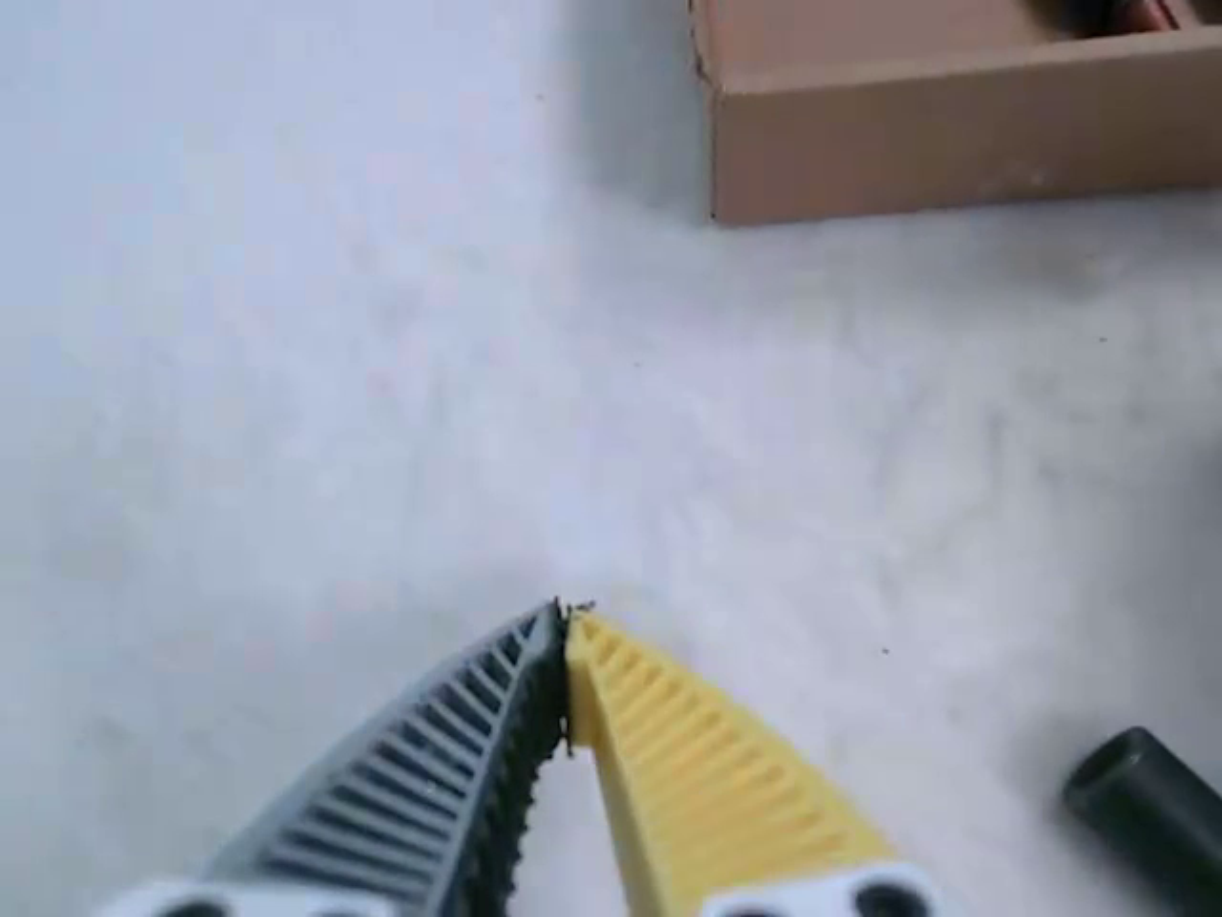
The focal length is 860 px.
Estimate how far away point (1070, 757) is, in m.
0.148
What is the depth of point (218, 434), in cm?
18.7
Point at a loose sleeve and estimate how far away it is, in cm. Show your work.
Position in the image: (1146, 803)
Endpoints: (1125, 862), (1207, 785)
Span in pixels = √((1207 - 1125)² + (862 - 785)²) = 112 px
Real span ≈ 1.7 cm
Distance = focal length × real span / span in pixels = 860 × 1.7 / 112 = 13.1 cm
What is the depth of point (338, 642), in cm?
16.7
